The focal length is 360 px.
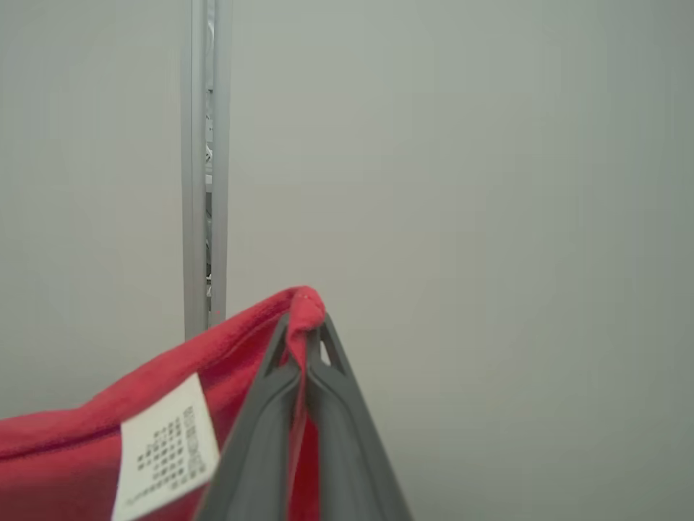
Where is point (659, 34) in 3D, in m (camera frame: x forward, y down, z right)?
(0.509, -0.290, 0.400)

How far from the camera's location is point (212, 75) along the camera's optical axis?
56.3 cm

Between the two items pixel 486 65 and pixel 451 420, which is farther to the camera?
pixel 451 420

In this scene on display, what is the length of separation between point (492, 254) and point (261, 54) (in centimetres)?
46.7

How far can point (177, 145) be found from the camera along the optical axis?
23.06 inches

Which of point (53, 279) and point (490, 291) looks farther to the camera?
point (53, 279)

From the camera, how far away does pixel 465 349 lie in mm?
584

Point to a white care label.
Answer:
(167, 448)

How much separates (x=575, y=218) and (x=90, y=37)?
82.1 cm

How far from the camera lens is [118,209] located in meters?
0.608

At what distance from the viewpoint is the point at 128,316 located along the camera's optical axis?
63.1 centimetres

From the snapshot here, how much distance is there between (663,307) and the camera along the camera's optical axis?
21.47 inches

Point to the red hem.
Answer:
(56, 441)

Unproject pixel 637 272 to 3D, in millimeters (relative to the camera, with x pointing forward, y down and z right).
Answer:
(545, 18, 405)

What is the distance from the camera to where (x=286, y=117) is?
573 mm

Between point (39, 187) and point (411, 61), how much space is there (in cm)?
69.3

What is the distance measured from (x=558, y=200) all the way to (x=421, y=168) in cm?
19.4

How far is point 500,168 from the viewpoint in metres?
0.549
